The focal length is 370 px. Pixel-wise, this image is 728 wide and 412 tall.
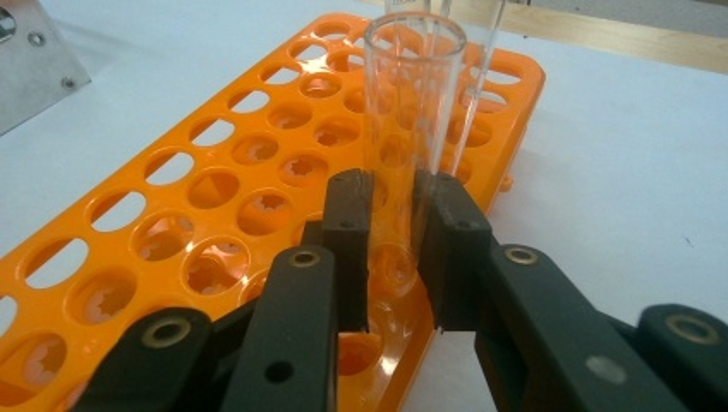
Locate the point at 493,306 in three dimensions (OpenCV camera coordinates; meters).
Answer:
(0.026, 0.020, 0.074)

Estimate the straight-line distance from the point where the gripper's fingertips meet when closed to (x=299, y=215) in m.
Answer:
0.031

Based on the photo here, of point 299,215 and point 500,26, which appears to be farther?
point 500,26

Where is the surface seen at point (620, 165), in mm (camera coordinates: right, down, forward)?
(136, -21, 196)

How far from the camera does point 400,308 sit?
8.9 centimetres

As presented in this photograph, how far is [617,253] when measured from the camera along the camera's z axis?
0.538 ft

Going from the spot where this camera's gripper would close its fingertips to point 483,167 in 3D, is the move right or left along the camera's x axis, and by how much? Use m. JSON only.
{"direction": "right", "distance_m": 0.033}

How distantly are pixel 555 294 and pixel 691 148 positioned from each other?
0.674ft

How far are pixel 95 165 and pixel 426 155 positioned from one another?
213mm

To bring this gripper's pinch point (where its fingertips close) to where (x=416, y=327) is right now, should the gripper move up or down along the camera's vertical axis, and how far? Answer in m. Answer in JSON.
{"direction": "down", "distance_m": 0.022}

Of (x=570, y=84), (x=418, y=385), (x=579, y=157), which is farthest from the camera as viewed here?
(x=570, y=84)

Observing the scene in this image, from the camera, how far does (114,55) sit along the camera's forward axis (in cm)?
28.5

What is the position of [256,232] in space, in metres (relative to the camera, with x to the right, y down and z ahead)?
(-0.034, 0.009, 0.120)

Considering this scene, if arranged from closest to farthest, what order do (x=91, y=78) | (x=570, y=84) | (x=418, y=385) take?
(x=418, y=385), (x=570, y=84), (x=91, y=78)

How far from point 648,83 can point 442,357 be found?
0.227 m

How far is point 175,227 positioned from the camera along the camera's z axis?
122mm

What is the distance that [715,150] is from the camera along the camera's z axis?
19.8 cm

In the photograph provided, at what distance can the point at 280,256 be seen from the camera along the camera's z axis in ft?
0.245

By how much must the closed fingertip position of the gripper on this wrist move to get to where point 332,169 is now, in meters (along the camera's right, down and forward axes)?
(-0.020, -0.020, 0.021)

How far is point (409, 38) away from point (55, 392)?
114 millimetres

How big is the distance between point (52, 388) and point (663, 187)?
0.250m

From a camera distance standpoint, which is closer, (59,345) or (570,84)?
(59,345)

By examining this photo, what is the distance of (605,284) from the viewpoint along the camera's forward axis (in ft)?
0.508

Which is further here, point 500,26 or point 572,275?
point 500,26

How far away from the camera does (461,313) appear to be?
0.268 ft

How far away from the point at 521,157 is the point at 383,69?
6.36 inches

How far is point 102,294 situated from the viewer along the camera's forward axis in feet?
0.353
